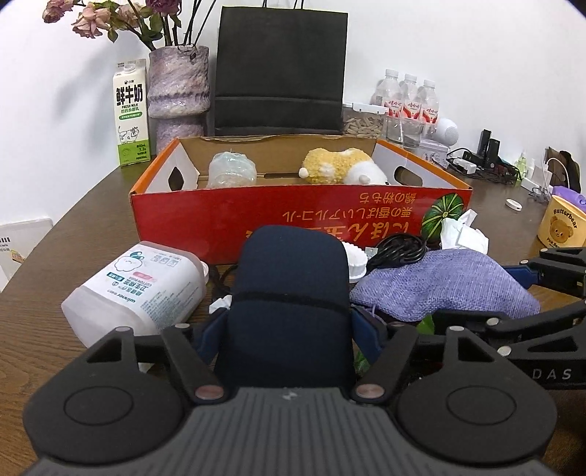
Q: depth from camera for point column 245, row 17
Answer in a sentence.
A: The camera is separated from point column 245, row 17 by 383mm.
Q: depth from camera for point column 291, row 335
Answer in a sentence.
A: The camera is separated from point column 291, row 335 by 126mm.
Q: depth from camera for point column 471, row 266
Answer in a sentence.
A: The camera is separated from point column 471, row 266 by 161mm.
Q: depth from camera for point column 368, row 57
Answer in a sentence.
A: The camera is separated from point column 368, row 57 by 543mm.
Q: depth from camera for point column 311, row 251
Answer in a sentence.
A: The camera is separated from point column 311, row 251 by 167mm.
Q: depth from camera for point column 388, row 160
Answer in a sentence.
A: The camera is separated from point column 388, row 160 by 398mm.
